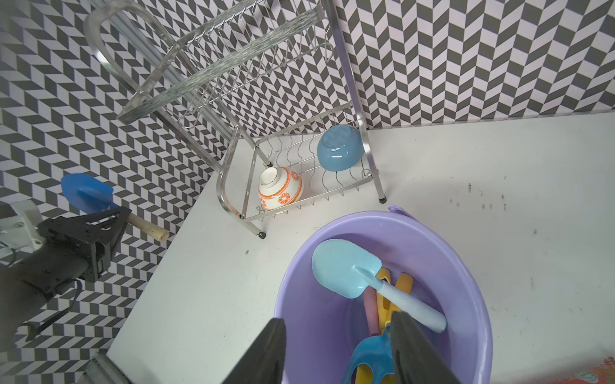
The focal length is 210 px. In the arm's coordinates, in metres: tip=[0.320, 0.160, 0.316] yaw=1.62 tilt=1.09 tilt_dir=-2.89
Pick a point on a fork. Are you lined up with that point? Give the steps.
Fork: at (369, 353)
Where the gripper would land if lowered straight down: (398, 346)
Offset right in the picture ~ -0.023 m
Offset up in the picture ~ -0.009 m
Picture right, in the arm's axes = (cos(yaw), sin(yaw)) = (cos(1.62), sin(1.62)) = (-0.049, 0.999)
Picture up, in the arm's axes = (-sin(yaw), cos(yaw)) = (-0.999, -0.049)
Move = offset right * picture right + offset up * picture up = -0.023 * (-0.049, 0.999) + (-0.009) * (-0.999, -0.049) = (0.010, -0.023) m
New position = tip + move = (0.320, 0.160) + (0.010, -0.023) = (0.330, 0.137) m
Distance to move = sqrt(0.010**2 + (-0.023)**2) = 0.025 m
Lined up (within 0.02 m)? 0.025 >= 0.02, so no
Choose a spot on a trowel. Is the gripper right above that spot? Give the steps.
Trowel: at (346, 269)
Where the gripper would land if lowered straight down: (398, 346)
Offset right in the picture ~ -0.041 m
Offset up in the picture ~ 0.079 m
Picture right, in the arm's axes = (cos(yaw), sin(yaw)) = (cos(1.62), sin(1.62)) = (-0.049, 0.999)
Picture up, in the arm's axes = (-sin(yaw), cos(yaw)) = (-0.999, -0.049)
Move = offset right * picture right + offset up * picture up = -0.041 * (-0.049, 0.999) + 0.079 * (-0.999, -0.049) = (-0.077, -0.045) m
New position = tip + move = (0.320, 0.160) + (-0.077, -0.045) = (0.243, 0.115) m
Distance to move = sqrt((-0.077)**2 + (-0.045)**2) = 0.089 m
Lined up (within 0.02 m)? 0.089 >= 0.02, so no
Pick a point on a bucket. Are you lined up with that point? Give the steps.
Bucket: at (295, 309)
Where the gripper would land if lowered straight down: (398, 346)
Offset right in the picture ~ -0.098 m
Offset up in the picture ~ 0.031 m
Picture right, in the arm's axes = (cos(yaw), sin(yaw)) = (cos(1.62), sin(1.62)) = (-0.049, 0.999)
Picture up, in the arm's axes = (-sin(yaw), cos(yaw)) = (-0.999, -0.049)
Move = offset right * picture right + offset up * picture up = -0.098 * (-0.049, 0.999) + 0.031 * (-0.999, -0.049) = (-0.026, -0.099) m
New position = tip + move = (0.320, 0.160) + (-0.026, -0.099) = (0.294, 0.061) m
Distance to move = sqrt((-0.026)**2 + (-0.099)**2) = 0.102 m
Lined up (within 0.02 m)? 0.102 >= 0.02, so no
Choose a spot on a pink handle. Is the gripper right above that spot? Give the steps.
Pink handle: at (369, 309)
Where the gripper would land if lowered straight down: (398, 346)
Offset right in the picture ~ -0.030 m
Offset up in the picture ~ 0.044 m
Picture right, in the arm's axes = (cos(yaw), sin(yaw)) = (cos(1.62), sin(1.62)) = (-0.049, 0.999)
Picture up, in the arm's axes = (-sin(yaw), cos(yaw)) = (-0.999, -0.049)
Move = offset right * picture right + offset up * picture up = -0.030 * (-0.049, 0.999) + 0.044 * (-0.999, -0.049) = (-0.042, -0.032) m
New position = tip + move = (0.320, 0.160) + (-0.042, -0.032) = (0.278, 0.128) m
Distance to move = sqrt((-0.042)**2 + (-0.032)**2) = 0.053 m
Lined up (within 0.02 m)? 0.053 >= 0.02, so no
